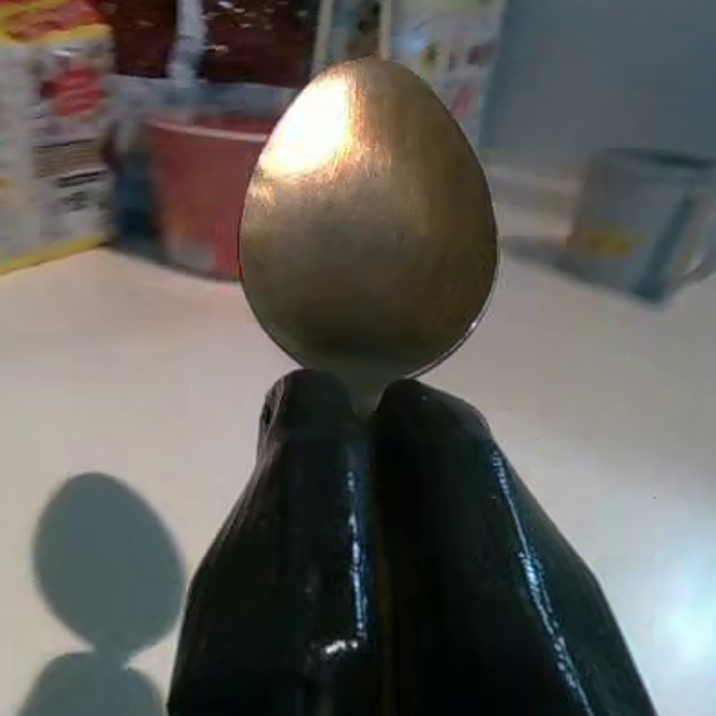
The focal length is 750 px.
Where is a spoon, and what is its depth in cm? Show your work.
Pixel: (369, 232)
Edge pixels: (254, 313), (472, 149)
Span in the image = √((472 - 254)² + (313 - 149)²) = 273 px
Physical span ≈ 4.6 cm
Distance from the camera = focal length × physical span / span in the image = 750 × 4.6 / 273 = 12.6 cm
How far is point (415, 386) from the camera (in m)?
0.098
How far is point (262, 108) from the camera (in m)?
0.482
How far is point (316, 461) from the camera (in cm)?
7.4
